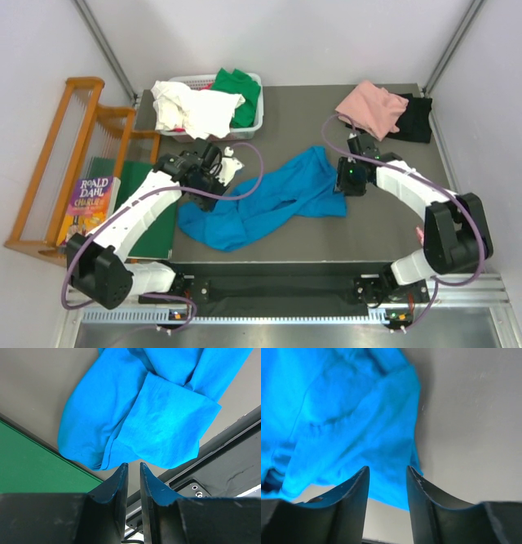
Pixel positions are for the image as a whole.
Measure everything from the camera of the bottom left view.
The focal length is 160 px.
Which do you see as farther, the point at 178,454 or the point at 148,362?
the point at 178,454

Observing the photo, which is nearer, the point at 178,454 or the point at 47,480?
the point at 178,454

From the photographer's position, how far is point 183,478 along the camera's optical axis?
31.3cm

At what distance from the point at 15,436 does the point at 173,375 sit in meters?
0.246

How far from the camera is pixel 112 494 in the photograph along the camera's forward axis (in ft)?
0.251

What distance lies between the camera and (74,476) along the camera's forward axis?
290 millimetres

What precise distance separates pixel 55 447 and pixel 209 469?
0.925 ft

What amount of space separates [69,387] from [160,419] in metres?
0.133

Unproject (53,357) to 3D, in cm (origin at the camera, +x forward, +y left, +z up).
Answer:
(20.0, 10.0, 11.3)

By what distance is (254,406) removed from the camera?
0.236 metres

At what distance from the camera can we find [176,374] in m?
0.189

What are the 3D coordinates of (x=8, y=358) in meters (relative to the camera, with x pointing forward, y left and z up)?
(0.201, 0.157, 0.112)

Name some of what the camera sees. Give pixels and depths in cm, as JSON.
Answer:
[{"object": "green board", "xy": [24, 470], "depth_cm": 27.2}]

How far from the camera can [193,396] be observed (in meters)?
0.201

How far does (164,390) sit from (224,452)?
17.0 cm

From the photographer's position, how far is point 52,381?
21.5cm

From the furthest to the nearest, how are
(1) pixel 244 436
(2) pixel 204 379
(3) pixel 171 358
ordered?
(1) pixel 244 436, (2) pixel 204 379, (3) pixel 171 358

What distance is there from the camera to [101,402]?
0.222 meters
